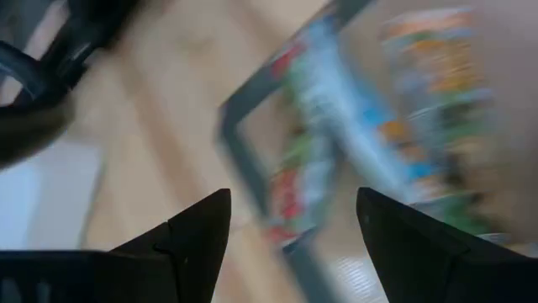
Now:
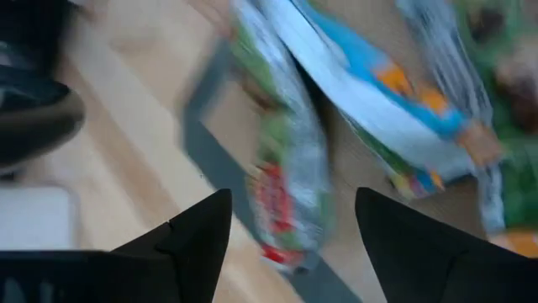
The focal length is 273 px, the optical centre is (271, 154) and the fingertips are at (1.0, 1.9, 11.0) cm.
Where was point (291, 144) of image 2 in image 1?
[309, 156]
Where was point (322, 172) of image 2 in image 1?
[330, 181]
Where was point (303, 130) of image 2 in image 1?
[321, 149]
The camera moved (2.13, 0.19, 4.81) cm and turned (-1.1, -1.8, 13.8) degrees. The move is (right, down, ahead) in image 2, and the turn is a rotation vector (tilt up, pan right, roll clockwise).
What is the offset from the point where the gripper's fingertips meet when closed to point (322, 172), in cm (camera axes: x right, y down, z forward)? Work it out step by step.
Same point in image 1: (330, 181)
Lens distortion: small
With the camera's turn undone = (330, 181) rotated by (1.1, 1.8, -13.8) degrees = (343, 160)
Shift in x = 343 − 322 = 21 px
Pixels from centre = 343 − 271 = 72 px
Depth = (focal length × move right − pixels from centre × move ahead) ÷ shift = (273 × 2.13 − 72 × 4.81) ÷ 21 = (581.49 − 346.32) ÷ 21 = 235.17 ÷ 21 = 11.2 cm
Right of the camera = (x − centre x) × depth ÷ focal length = (322 − 271) × 11.2 ÷ 273 = 2.1 cm
Down from the camera = (y − centre y) × depth ÷ focal length = (172 − 154) × 11.2 ÷ 273 = 0.7 cm
Offset = (right, down, depth) − fingertips = (2.1, 0.7, 11.2) − (1.0, 1.9, 11.0) = (1.1, -1.2, 0.2) cm
Between the fingers? maybe
